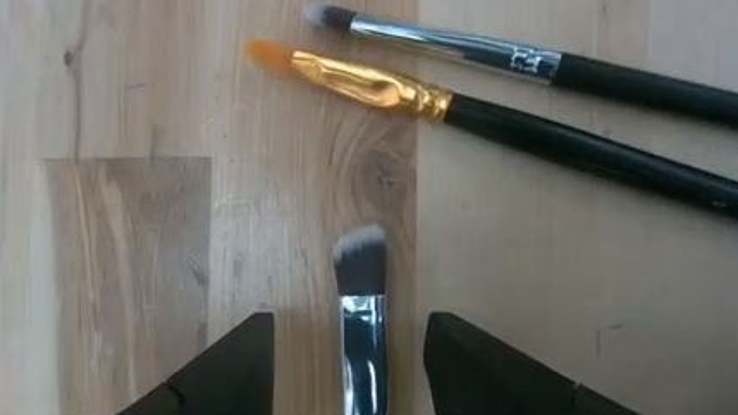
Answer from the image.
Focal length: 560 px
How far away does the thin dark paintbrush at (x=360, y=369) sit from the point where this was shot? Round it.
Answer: The thin dark paintbrush at (x=360, y=369) is at a depth of 4 inches.
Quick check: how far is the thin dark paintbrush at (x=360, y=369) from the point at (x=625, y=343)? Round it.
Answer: The Euclidean distance from the thin dark paintbrush at (x=360, y=369) to the point at (x=625, y=343) measures 2 inches.
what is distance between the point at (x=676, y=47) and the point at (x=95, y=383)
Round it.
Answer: The point at (x=95, y=383) lies at a distance from the point at (x=676, y=47) of about 5 inches.
